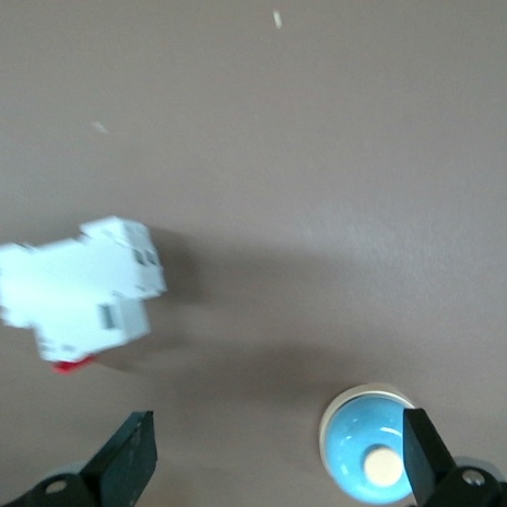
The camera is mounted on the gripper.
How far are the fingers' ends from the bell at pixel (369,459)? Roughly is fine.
Approximately 8 centimeters

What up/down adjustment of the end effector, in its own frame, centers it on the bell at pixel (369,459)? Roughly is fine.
Down 5 centimeters

